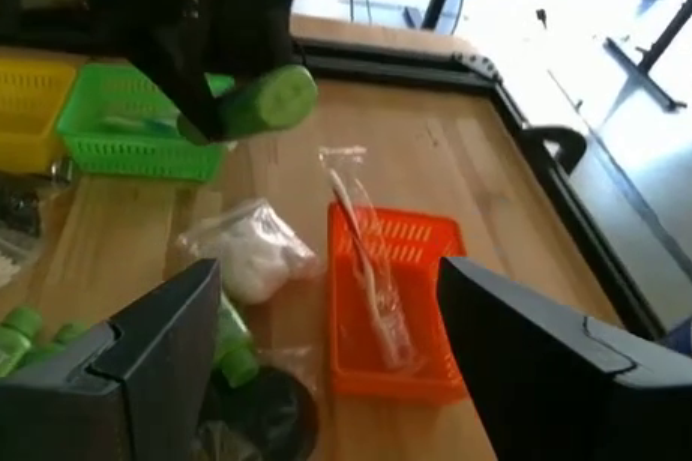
> To center the gripper on the orange tray seen at x=421, y=236, go left or right?
right
> how much further forward from fingertips to the orange tray seen at x=421, y=236
around 282 millimeters
